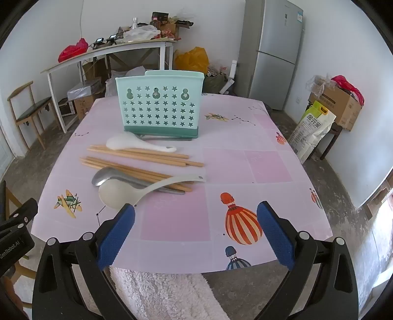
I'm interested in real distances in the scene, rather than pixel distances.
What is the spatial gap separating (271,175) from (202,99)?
381mm

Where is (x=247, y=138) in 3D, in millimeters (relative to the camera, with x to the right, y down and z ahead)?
(134, -62, 369)

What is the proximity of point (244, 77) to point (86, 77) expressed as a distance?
2041 mm

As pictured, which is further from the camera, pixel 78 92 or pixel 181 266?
pixel 78 92

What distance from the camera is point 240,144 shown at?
34.7 centimetres

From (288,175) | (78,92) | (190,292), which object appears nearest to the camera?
(190,292)

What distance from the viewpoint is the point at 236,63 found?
1696mm

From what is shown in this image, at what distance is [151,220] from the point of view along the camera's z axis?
19.8 cm

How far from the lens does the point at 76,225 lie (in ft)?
0.552

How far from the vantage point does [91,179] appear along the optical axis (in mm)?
235

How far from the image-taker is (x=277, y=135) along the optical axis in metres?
0.399

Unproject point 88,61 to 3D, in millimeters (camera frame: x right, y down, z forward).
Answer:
(-1347, -1279, 1228)

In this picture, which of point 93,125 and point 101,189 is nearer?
point 101,189

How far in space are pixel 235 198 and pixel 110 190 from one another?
0.645 feet

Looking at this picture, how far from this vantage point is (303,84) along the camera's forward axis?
53.21 inches

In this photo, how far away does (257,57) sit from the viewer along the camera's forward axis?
1297mm

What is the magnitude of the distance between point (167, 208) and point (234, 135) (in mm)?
249

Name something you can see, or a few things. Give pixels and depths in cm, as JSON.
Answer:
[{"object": "desk", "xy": [246, 138], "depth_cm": 37.0}]
